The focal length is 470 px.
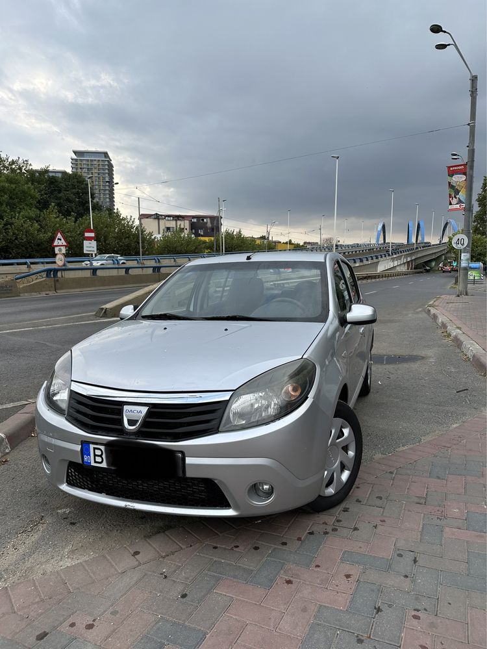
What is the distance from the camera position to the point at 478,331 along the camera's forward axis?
32.4ft

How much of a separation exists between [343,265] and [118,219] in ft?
173

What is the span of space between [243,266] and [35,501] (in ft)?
8.05

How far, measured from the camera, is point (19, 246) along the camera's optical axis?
3950cm

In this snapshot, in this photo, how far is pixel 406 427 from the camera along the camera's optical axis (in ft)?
15.4

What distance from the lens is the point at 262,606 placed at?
2189 millimetres

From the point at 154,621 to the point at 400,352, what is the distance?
24.1ft

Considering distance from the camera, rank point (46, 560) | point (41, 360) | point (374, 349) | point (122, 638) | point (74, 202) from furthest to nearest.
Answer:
point (74, 202) > point (374, 349) > point (41, 360) > point (46, 560) > point (122, 638)

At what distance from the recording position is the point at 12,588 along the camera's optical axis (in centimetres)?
238

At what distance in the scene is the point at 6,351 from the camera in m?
7.98

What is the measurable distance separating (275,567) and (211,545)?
0.41 metres

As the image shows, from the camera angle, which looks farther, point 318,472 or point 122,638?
point 318,472

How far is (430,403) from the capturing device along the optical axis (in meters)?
5.52

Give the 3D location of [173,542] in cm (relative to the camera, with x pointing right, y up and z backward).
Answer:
(-41, -126, -272)

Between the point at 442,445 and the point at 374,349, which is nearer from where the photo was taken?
the point at 442,445

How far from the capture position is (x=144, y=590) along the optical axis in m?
2.33

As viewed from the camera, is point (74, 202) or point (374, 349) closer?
point (374, 349)

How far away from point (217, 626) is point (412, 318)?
12662 millimetres

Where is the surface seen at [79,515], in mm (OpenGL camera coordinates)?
(-1057, -1230, -3049)

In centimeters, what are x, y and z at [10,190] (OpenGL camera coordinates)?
(-2135, 1224, -4328)

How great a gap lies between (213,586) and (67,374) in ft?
4.75

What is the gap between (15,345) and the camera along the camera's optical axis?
8.45 metres

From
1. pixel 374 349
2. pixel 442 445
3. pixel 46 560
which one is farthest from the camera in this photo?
pixel 374 349
